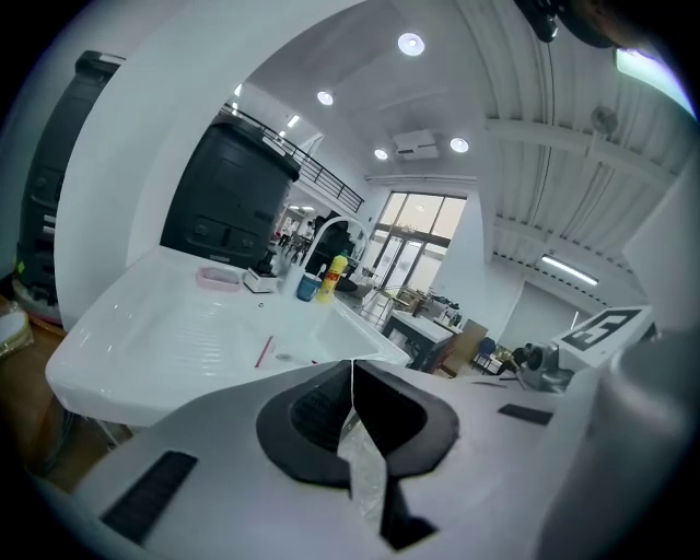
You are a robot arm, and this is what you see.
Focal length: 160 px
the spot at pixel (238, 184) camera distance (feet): 1.9
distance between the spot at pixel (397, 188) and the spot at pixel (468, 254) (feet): 13.0
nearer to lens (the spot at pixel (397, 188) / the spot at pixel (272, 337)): spot at pixel (272, 337)
